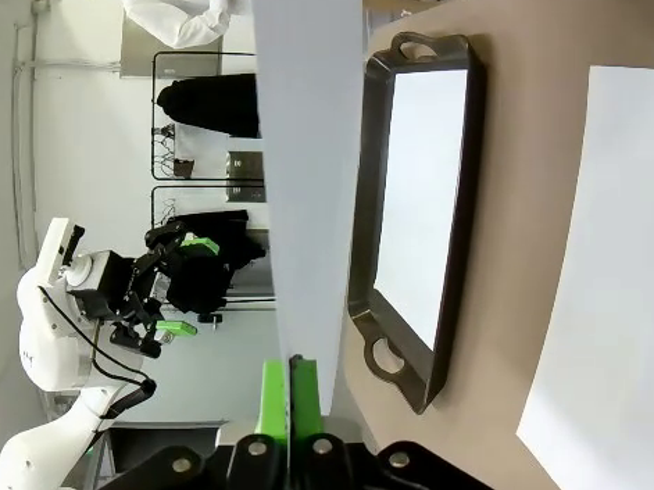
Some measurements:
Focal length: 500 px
- 3D distance between the point at <153, 307> and the point at <54, 104> (centimeters): 415
- distant one of the point at <153, 307>, the point at <54, 104>: point at <54, 104>
- depth reading for the point at <167, 149> (centimeters): 400
